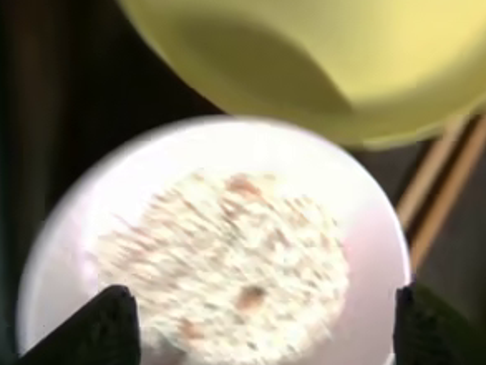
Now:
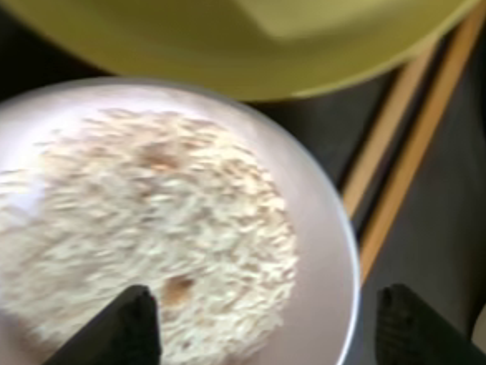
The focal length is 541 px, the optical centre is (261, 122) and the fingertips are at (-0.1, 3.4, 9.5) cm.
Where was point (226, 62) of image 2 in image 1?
[309, 112]
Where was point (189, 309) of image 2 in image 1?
[258, 315]
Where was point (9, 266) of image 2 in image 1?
[108, 264]
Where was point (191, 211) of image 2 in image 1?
[267, 232]
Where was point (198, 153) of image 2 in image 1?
[276, 184]
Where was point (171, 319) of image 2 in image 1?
[240, 322]
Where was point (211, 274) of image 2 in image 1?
[279, 286]
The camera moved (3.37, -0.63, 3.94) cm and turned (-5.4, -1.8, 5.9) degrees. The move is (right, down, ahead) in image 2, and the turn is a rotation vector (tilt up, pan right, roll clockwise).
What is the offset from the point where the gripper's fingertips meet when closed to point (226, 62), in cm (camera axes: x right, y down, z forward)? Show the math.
In image 1: (309, 112)
Lens distortion: small
With the camera's turn undone = (309, 112) rotated by (5.4, 1.8, -5.9) degrees = (323, 55)
Parallax in x = 323 - 226 = 97 px
Pixels from centre = 323 - 261 = 62 px
Depth = (focal length · move right - pixels from centre · move ahead) / parallax = (541 · 3.37 - 62 · 3.94) / 97 = (1823.17 - 244.28) / 97 = 1578.89 / 97 = 16.3 cm
Right of the camera = (x - centre x) · depth / focal length = (226 - 261) · 16.3 / 541 = -1.1 cm
Down from the camera = (y - centre y) · depth / focal length = (62 - 122) · 16.3 / 541 = -1.8 cm
From the fingertips = (right, down, depth) - fingertips = (-1.1, -1.8, 16.3) - (-0.1, 3.4, 9.5) = (-1.0, -5.2, 6.8) cm
If I closed now, would that point be between the fingertips? no
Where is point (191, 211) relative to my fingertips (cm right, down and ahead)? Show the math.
In image 1: (267, 232)
Lens distortion: small
With the camera's turn undone = (267, 232) rotated by (5.4, 1.8, -5.9) degrees = (292, 178)
Parallax in x = 292 - 191 = 101 px
Pixels from centre = 292 - 261 = 31 px
Depth = (focal length · move right - pixels from centre · move ahead) / parallax = (541 · 3.37 - 31 · 3.94) / 101 = (1823.17 - 122.14) / 101 = 1701.03 / 101 = 16.8 cm
Right of the camera = (x - centre x) · depth / focal length = (191 - 261) · 16.8 / 541 = -2.2 cm
Down from the camera = (y - centre y) · depth / focal length = (211 - 122) · 16.8 / 541 = 2.8 cm
From the fingertips = (right, down, depth) - fingertips = (-2.2, 2.8, 16.8) - (-0.1, 3.4, 9.5) = (-2.1, -0.6, 7.3) cm
If I closed now, would that point be between the fingertips? no
